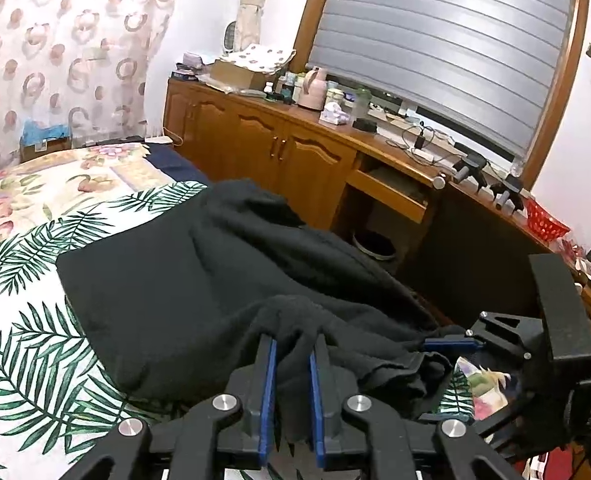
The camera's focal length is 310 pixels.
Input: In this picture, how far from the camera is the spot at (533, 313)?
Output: About 542 millimeters.
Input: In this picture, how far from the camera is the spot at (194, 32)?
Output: About 1669 millimeters.
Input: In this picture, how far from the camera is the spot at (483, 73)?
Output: About 1088 millimeters.
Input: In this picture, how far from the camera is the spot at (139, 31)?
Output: About 1372 millimeters.
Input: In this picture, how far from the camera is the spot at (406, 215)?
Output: About 1113 millimeters.
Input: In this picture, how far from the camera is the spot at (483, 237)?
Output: About 609 millimeters.
